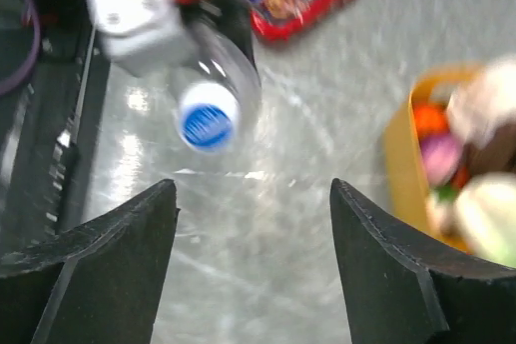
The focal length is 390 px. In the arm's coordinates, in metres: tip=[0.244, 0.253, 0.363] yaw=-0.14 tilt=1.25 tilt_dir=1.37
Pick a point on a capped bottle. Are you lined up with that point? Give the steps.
Capped bottle: pixel (209, 118)
Going straight down, the gripper lands at: (213, 259)
Offset right in the image ≈ -0.018 m
Offset up in the image ≈ 0.041 m
Image right, in the arm's axes = (cos(yaw), sin(yaw)) = (cos(-0.14), sin(-0.14)) = (0.990, -0.140)
Image up, in the arm's axes = (-sin(yaw), cos(yaw)) = (0.140, 0.990)
Move = offset right * image right + offset up * image up = -0.018 * (0.990, -0.140) + 0.041 * (0.140, 0.990) = (-0.012, 0.043) m
Goal = tip + move = (0.244, 0.253) + (-0.012, 0.043) = (0.232, 0.296) m
Length of the move = sqrt((-0.012)^2 + 0.043^2) = 0.045 m
Lined up (within 0.02 m)? 0.045 >= 0.02, so no
